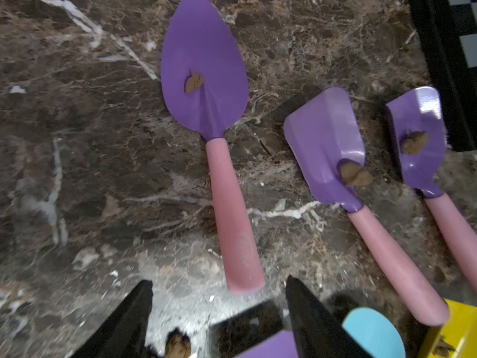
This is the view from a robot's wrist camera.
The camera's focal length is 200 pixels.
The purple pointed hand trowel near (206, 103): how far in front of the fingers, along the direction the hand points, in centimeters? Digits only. 11.2
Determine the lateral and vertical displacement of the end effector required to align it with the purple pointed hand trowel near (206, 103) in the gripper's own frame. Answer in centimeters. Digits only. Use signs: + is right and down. -0.8, -6.1
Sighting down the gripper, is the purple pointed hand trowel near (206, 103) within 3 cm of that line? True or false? False
